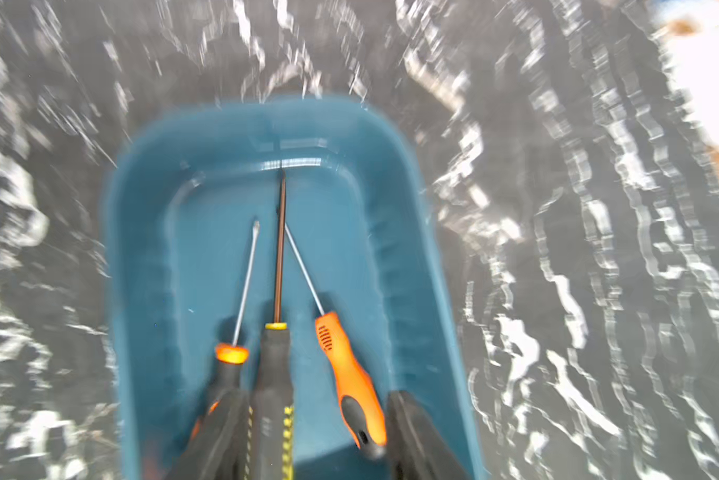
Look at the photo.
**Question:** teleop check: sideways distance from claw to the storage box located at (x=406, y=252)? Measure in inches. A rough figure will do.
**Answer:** 2 to the right

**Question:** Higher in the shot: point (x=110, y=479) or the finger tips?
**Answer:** the finger tips

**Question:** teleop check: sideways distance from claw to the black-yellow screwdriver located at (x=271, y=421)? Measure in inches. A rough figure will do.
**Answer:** 1 to the left

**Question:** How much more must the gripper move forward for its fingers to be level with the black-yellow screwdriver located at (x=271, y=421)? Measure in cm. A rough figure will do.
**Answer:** 6

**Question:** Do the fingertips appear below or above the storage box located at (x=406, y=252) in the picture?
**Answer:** below

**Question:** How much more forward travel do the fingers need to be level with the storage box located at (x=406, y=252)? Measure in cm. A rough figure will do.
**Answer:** 12

